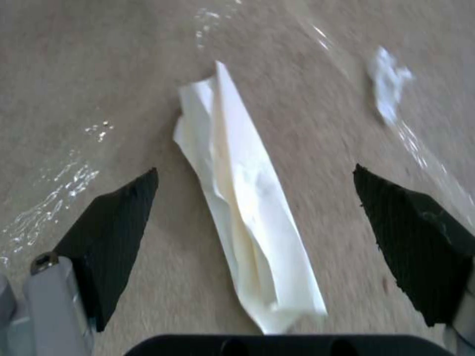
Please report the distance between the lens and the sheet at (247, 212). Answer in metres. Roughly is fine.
0.26m
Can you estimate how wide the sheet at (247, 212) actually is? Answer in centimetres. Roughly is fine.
8cm
